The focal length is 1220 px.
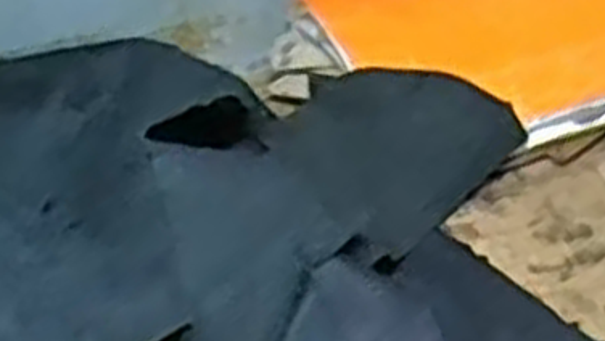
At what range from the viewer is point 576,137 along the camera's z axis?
2.032 ft

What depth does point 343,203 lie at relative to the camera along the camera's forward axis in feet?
1.838

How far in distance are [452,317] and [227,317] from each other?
10.6cm

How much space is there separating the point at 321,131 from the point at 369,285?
0.337 feet

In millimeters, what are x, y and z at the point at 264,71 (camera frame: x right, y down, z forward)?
(-21, -54, 662)

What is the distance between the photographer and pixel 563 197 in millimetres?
597

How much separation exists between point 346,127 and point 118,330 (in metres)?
0.205

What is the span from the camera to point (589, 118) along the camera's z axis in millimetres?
621

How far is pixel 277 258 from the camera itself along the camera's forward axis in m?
0.482

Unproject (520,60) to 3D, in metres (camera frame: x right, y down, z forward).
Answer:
(0.113, -0.057, 0.630)

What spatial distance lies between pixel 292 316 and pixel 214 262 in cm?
4.1

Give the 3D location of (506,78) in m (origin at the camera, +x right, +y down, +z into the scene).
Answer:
(0.104, -0.047, 0.624)

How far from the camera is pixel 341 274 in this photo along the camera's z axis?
50.2cm

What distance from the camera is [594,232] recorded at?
0.579 metres

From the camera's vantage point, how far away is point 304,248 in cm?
49.0

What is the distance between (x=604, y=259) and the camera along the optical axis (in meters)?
0.565

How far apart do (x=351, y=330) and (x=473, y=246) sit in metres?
0.100
